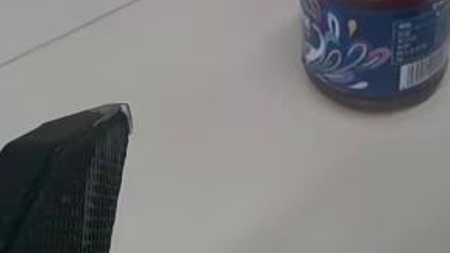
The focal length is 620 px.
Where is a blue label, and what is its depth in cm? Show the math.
Pixel: (377, 53)
Edge pixels: (305, 40), (447, 44)
Apparent size = sqrt((447 - 305)^2 + (44 - 40)^2) = 142 px
Actual size: about 5.1 cm
Depth = focal length * actual size / apparent size = 620 * 5.1 / 142 = 22.3 cm
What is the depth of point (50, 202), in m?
0.071
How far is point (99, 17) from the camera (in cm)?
28.6
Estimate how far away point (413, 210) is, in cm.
20.2
